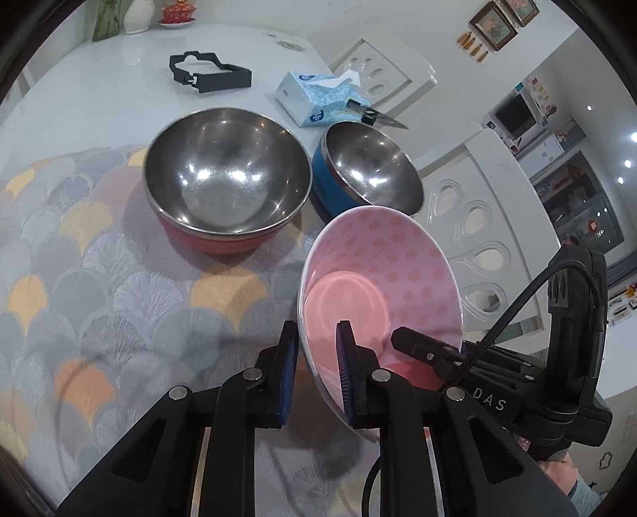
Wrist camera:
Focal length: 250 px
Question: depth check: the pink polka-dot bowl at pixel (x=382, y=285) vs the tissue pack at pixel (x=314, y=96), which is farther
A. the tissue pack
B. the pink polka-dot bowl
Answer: A

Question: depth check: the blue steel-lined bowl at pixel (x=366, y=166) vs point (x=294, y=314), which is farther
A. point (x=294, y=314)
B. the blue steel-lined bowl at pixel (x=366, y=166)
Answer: B

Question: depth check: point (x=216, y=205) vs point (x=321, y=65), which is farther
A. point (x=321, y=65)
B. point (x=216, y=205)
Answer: A

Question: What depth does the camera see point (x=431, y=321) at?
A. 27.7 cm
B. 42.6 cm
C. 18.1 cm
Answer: C

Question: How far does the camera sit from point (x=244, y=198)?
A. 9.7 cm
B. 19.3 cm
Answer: B

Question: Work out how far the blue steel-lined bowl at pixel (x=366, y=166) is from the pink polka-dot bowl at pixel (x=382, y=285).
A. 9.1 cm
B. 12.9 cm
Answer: B

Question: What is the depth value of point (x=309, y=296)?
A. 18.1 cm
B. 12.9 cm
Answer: A

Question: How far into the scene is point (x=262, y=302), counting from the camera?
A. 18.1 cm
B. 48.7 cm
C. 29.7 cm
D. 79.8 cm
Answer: A

